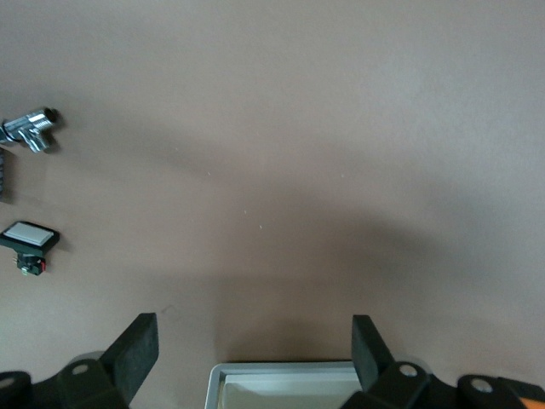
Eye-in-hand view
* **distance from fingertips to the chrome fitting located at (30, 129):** 31.9 cm
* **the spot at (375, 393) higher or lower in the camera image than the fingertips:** lower
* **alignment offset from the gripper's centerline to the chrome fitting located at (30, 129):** left by 23.6 cm / up by 12.6 cm
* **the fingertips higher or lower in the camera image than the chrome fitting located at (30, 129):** lower
